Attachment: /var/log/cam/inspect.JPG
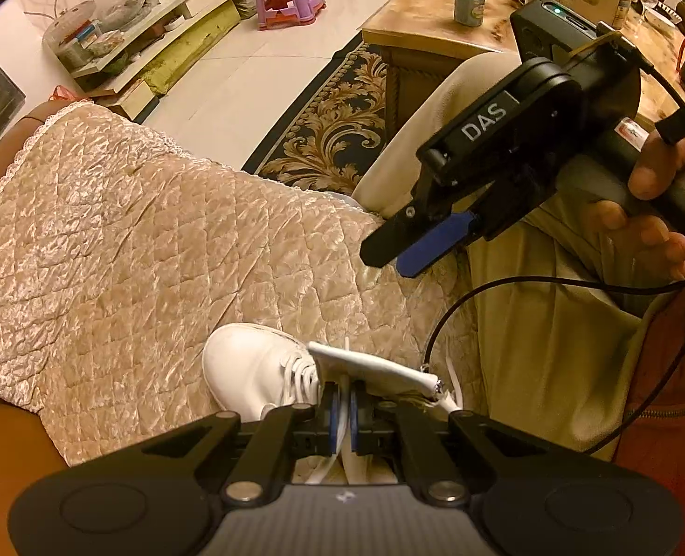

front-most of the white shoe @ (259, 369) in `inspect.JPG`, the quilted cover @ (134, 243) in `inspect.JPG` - the white shoe
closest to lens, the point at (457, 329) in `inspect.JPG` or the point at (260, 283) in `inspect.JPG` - the point at (457, 329) in `inspect.JPG`
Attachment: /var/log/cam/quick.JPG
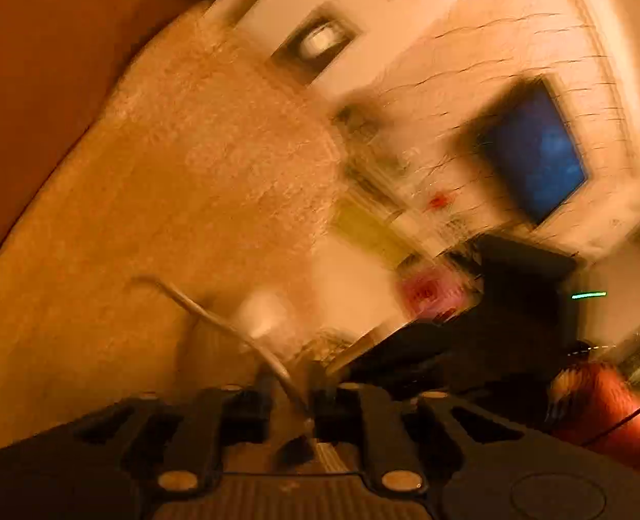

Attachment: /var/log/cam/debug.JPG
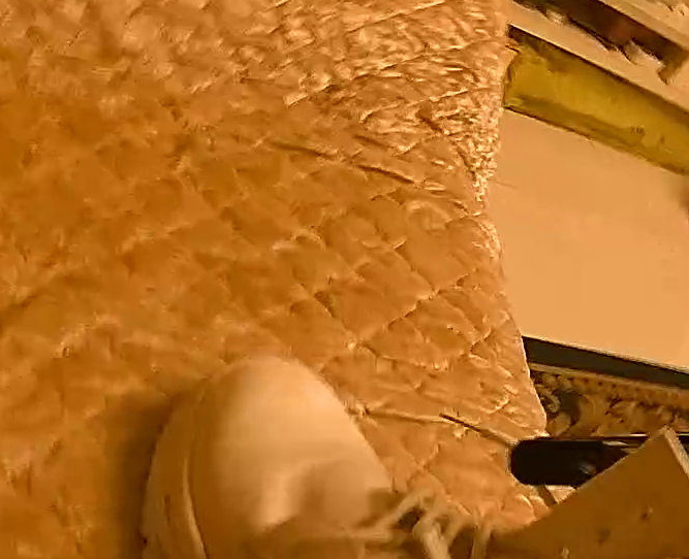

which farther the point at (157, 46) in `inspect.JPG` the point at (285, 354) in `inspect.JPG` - the point at (157, 46) in `inspect.JPG`
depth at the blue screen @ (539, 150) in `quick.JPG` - 2118 millimetres
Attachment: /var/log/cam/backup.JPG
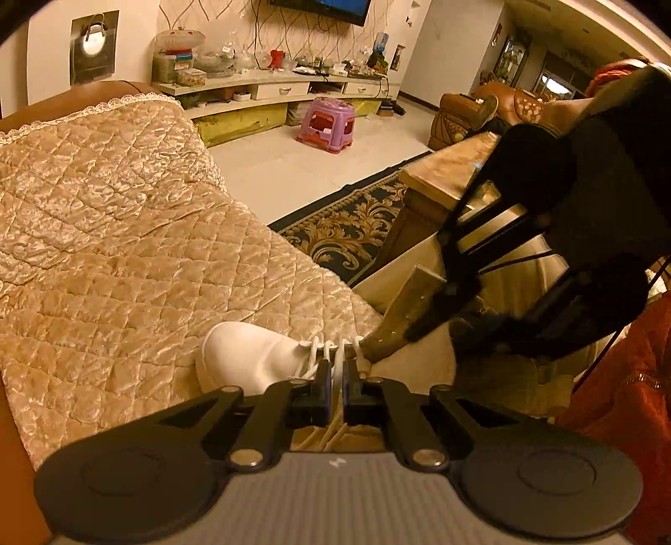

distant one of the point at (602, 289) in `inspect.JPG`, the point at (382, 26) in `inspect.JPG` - the point at (382, 26) in `inspect.JPG`
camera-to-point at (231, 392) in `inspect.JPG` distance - 276 millimetres
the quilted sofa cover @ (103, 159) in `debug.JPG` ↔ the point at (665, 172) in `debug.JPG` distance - 1798 millimetres
